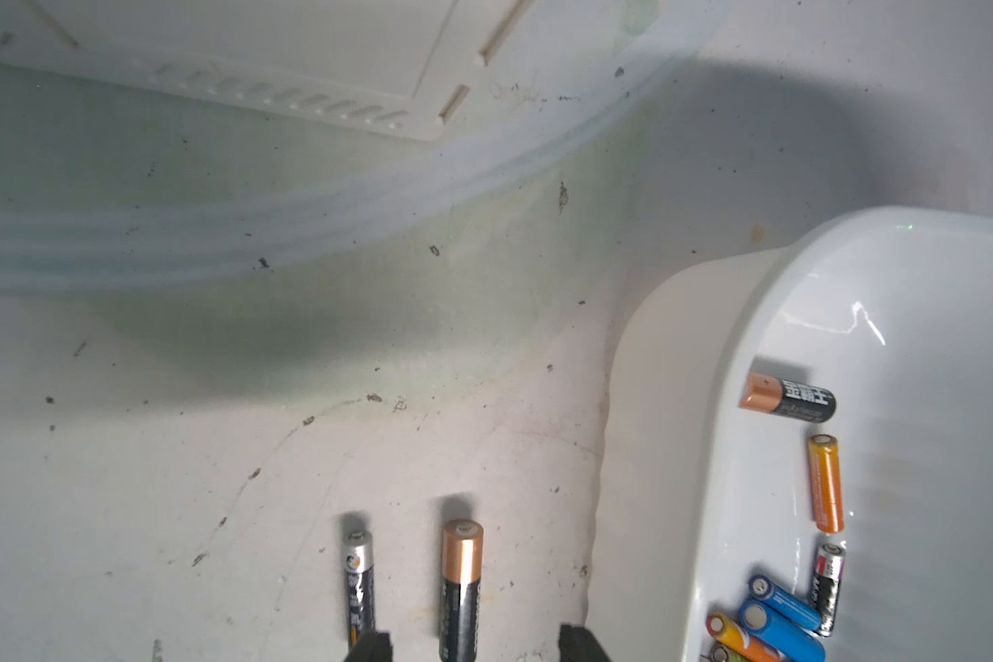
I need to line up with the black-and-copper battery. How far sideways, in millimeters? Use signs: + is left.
+4
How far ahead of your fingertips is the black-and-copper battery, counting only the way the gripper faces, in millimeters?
47
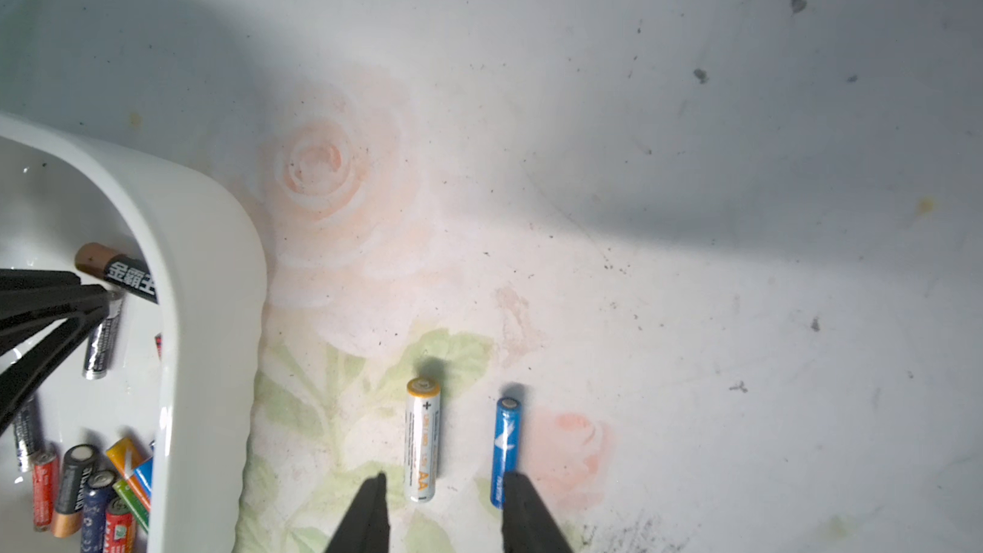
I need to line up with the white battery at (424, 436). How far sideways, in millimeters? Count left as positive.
+4
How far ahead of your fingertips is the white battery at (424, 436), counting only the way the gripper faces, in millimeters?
58
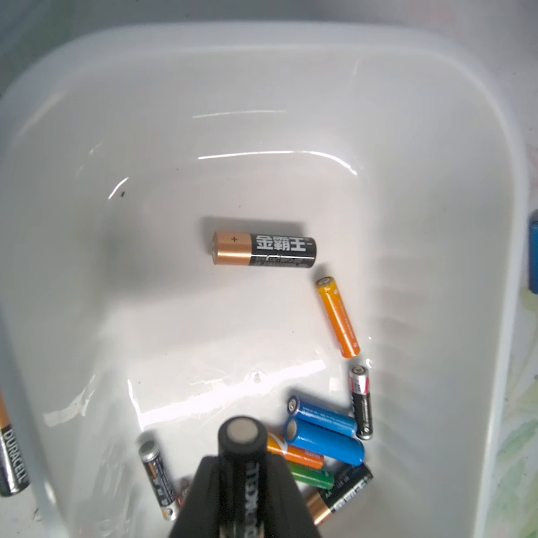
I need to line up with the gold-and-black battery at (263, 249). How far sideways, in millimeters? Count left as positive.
-9
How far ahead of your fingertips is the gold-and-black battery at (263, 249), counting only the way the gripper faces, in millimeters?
64
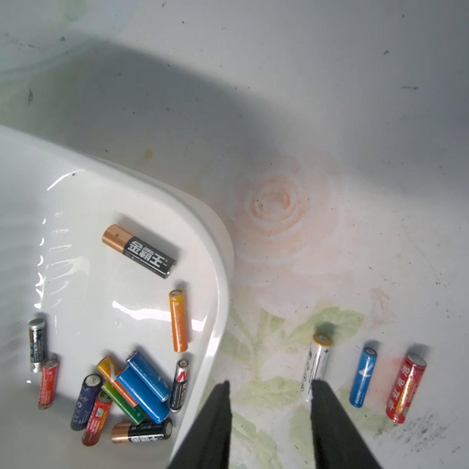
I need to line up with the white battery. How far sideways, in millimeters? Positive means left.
-38
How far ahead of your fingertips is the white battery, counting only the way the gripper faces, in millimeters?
70
